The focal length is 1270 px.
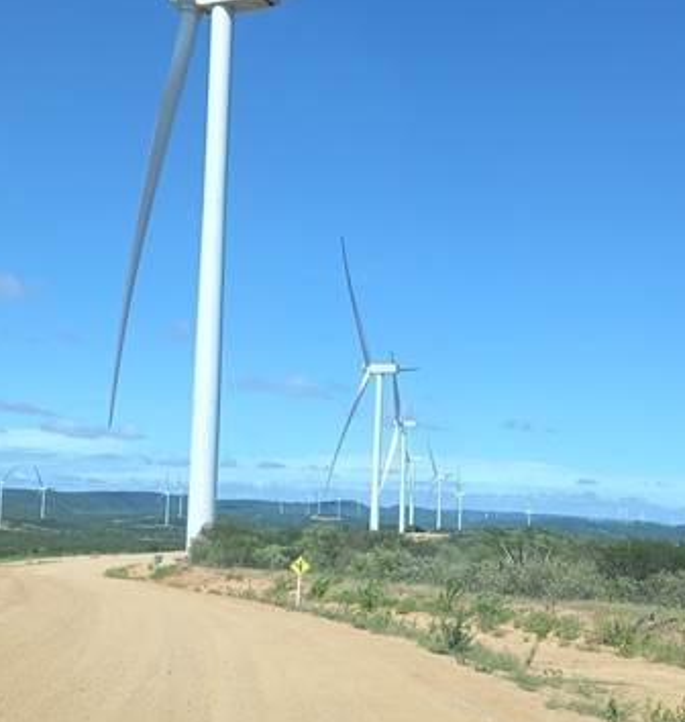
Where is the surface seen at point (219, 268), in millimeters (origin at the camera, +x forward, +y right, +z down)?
(48764, -4740, -3576)

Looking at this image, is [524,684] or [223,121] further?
[223,121]

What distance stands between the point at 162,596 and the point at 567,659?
18269 millimetres

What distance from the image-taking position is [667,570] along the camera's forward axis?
140 ft

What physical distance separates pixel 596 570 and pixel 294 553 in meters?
17.6

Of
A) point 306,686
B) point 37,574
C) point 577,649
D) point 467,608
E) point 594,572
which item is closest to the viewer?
point 306,686

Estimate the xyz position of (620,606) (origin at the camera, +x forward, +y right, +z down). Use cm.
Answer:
(3160, 690, 607)

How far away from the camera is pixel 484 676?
64.0ft

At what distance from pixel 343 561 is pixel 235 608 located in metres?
25.8

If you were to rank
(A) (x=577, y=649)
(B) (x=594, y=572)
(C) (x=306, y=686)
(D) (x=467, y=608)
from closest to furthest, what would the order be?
1. (C) (x=306, y=686)
2. (A) (x=577, y=649)
3. (D) (x=467, y=608)
4. (B) (x=594, y=572)

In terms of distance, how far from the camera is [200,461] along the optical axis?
51233 mm

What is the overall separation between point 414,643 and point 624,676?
4826 millimetres

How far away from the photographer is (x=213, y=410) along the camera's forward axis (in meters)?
49.9

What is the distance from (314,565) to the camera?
5593cm

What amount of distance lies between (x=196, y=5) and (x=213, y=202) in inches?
325

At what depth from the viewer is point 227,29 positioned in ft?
161

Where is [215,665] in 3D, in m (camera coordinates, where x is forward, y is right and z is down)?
(19.50, -1.91, 4.58)

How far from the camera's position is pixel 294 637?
25311mm

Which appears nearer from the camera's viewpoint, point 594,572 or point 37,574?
point 594,572

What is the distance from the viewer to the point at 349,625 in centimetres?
2931

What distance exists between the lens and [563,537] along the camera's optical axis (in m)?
60.9

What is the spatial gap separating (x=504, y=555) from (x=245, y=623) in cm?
2094

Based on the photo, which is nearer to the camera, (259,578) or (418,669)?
(418,669)
